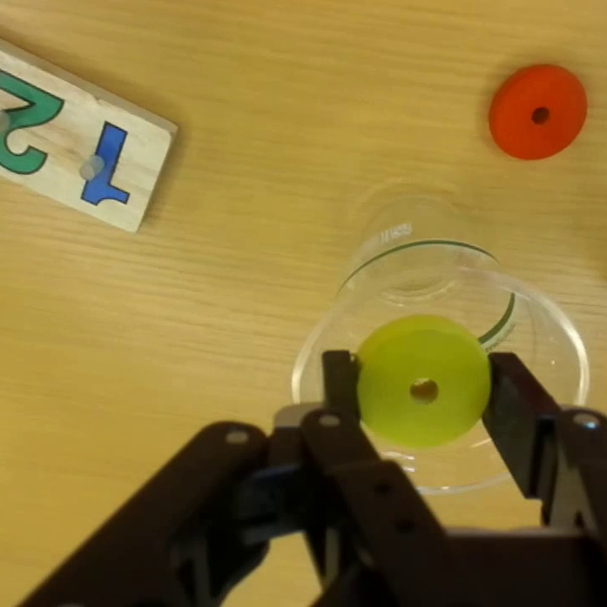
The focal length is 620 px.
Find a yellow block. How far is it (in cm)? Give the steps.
Location: (424, 350)
Edges: (422, 314), (425, 448)
Span in the image = sqrt((425 - 422)^2 + (448 - 314)^2) = 134 px
Real span: about 3.7 cm
Distance from the camera = focal length * real span / span in the image = 620 * 3.7 / 134 = 17.1 cm
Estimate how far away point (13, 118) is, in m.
0.26
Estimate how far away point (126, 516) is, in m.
0.10
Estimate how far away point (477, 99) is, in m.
0.26
